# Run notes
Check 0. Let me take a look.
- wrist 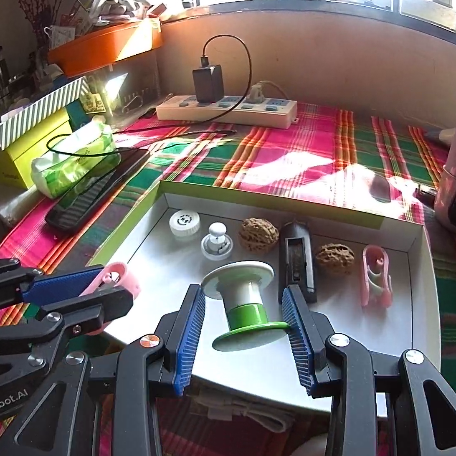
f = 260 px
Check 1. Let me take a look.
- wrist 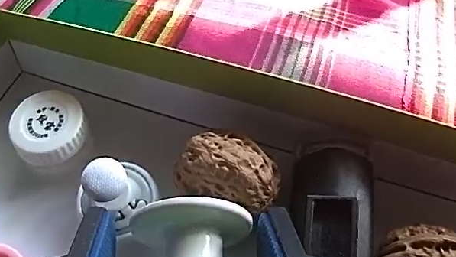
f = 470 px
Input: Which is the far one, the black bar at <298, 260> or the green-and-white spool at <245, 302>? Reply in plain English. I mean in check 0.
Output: It would be the black bar.
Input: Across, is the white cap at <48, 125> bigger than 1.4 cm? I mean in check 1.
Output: yes
